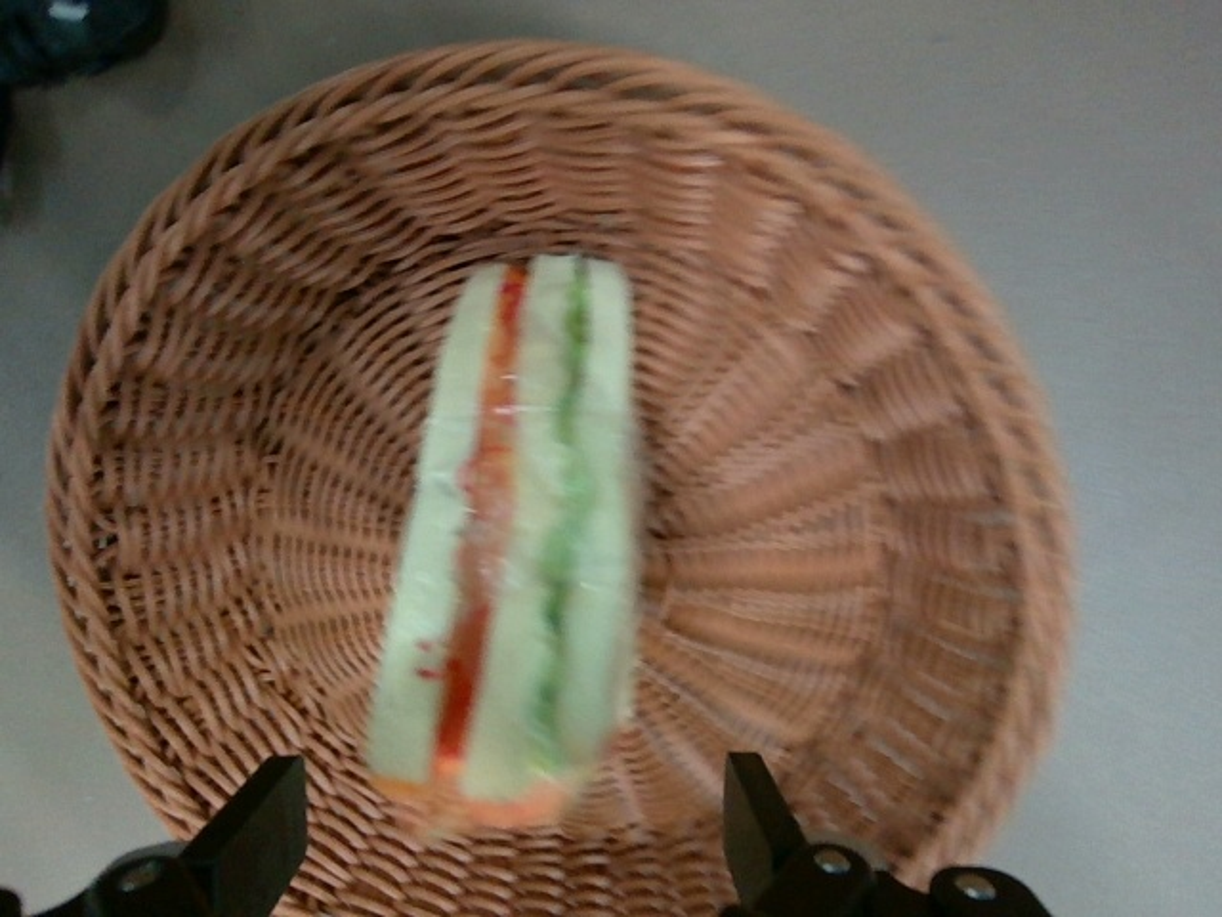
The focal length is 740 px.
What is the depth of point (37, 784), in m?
0.306
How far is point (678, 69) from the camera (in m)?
0.173
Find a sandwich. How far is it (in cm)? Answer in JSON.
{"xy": [512, 591], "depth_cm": 17.5}
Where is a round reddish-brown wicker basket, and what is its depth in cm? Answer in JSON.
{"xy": [896, 476], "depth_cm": 21.6}
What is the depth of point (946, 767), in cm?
21.5
